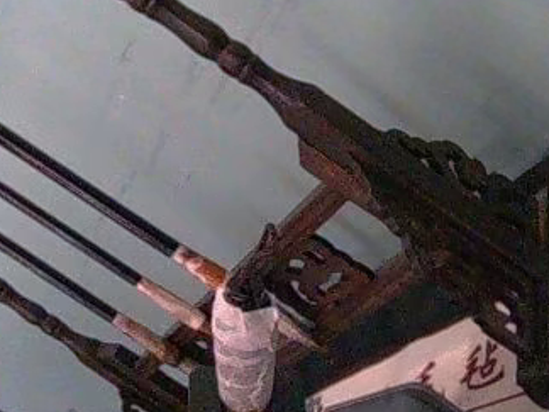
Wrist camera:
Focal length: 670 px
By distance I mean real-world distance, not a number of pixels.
Q: dist the spot at pixel (358, 287) to the spot at pixel (141, 156)? No need to be exact.
A: 9in
Q: how far away is the spot at pixel (529, 97) from the spot at pixel (324, 194)
No need to be exact.
A: 6in
Q: Tell me whether the spot at pixel (358, 287) is closer to the camera than the spot at pixel (246, 306).
A: No
Q: what depth is the spot at pixel (49, 90) at
No need to be exact.
A: 17in
